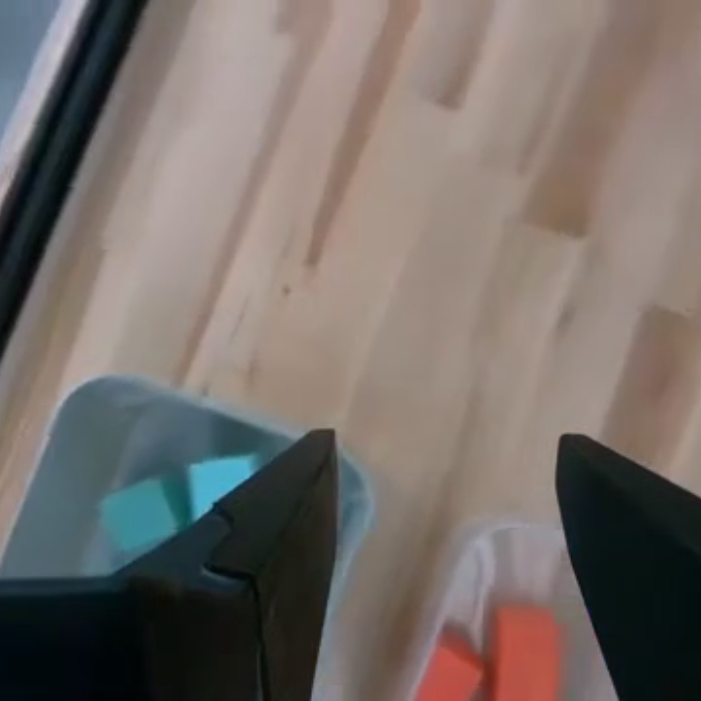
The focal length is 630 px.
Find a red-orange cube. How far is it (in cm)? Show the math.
Pixel: (524, 626)
Opposite edges: (491, 653), (561, 653)
Apparent span = 561 - 491 = 70 px
True span ≈ 3.5 cm
Depth = focal length × true span / apparent span = 630 × 3.5 / 70 = 31.5 cm
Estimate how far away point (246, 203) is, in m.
0.348
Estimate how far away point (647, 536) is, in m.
0.075
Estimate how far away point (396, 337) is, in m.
0.349
